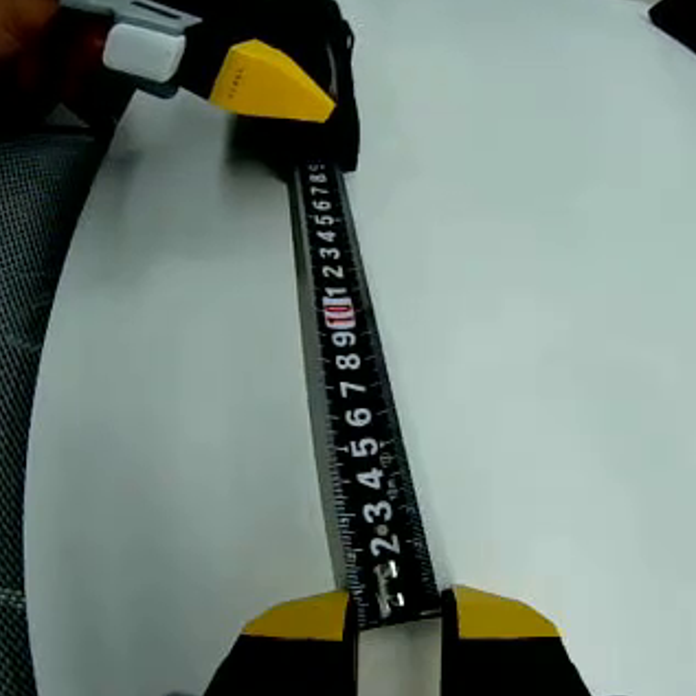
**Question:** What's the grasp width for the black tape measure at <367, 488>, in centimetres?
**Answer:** Maybe 2.5 cm.

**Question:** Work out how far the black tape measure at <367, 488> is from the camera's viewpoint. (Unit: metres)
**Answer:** It's 0.125 m away.

